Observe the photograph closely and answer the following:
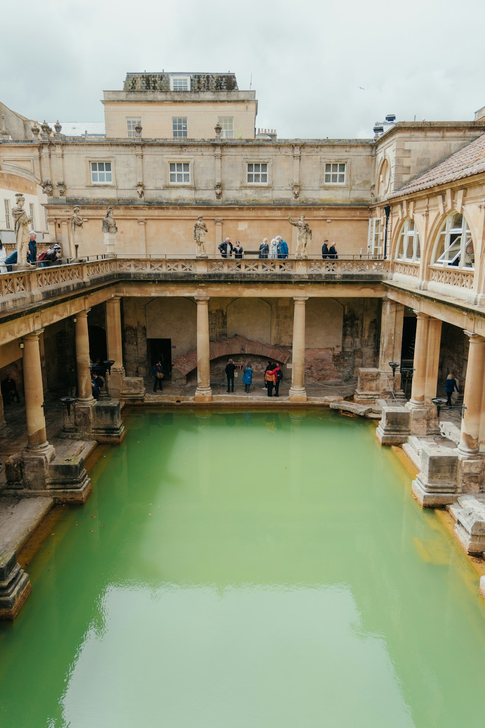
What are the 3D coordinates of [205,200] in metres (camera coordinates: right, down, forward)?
(-1.72, -7.67, 25.72)

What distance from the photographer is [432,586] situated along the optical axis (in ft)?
37.0

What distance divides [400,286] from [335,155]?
362 inches

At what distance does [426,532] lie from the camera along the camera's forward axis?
13297 millimetres

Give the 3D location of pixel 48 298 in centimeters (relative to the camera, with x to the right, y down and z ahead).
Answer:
(-507, -172, 1432)

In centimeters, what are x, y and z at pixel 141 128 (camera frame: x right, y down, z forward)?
(-490, -1144, 2662)

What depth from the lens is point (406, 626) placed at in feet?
33.5

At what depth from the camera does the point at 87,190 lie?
2553cm

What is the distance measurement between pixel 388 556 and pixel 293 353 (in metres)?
11.8

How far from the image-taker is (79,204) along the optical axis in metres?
25.5

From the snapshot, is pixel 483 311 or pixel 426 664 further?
pixel 483 311

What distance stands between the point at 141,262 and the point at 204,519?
1214 cm

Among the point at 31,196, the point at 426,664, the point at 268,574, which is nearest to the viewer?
the point at 426,664

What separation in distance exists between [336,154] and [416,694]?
22501mm

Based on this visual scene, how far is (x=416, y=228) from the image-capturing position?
1912cm

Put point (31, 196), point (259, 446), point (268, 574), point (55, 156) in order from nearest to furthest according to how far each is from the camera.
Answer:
1. point (268, 574)
2. point (259, 446)
3. point (55, 156)
4. point (31, 196)

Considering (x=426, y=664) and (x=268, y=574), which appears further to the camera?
(x=268, y=574)

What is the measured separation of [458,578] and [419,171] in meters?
16.1

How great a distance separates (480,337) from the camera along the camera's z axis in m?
13.7

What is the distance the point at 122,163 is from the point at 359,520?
19416 mm

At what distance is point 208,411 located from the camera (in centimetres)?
2266

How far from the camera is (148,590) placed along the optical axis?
11047 mm

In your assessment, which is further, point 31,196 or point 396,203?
point 31,196
